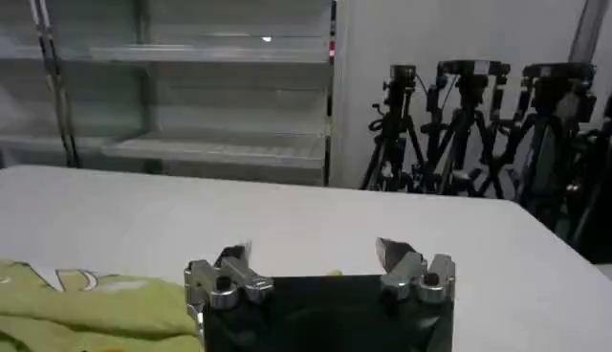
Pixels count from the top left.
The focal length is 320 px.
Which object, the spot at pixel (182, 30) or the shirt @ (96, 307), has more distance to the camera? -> the spot at pixel (182, 30)
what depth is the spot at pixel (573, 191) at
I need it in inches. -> 40.0 in
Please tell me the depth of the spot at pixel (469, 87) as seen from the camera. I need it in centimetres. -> 113.5 cm
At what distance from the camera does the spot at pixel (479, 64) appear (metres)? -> 1.121 m
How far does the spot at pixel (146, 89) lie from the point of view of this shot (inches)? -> 59.8 in
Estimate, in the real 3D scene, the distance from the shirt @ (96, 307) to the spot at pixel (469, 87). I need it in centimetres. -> 123.2 cm
